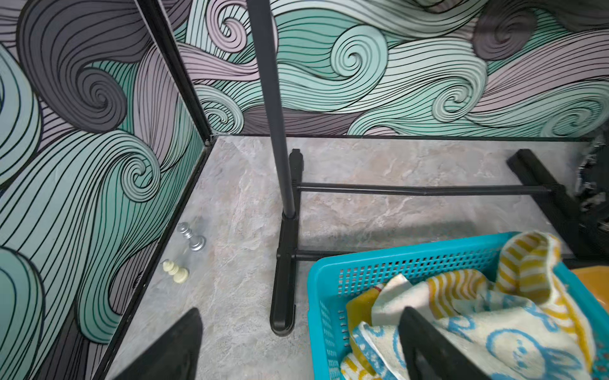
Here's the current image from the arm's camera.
Query: fingertips to the teal basket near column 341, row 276, forward component along the tool axis only?
Result: Approx. 17.6 centimeters.
Query: Must the end effector translate rightward to align with the teal basket? (Y/N)
Result: Y.
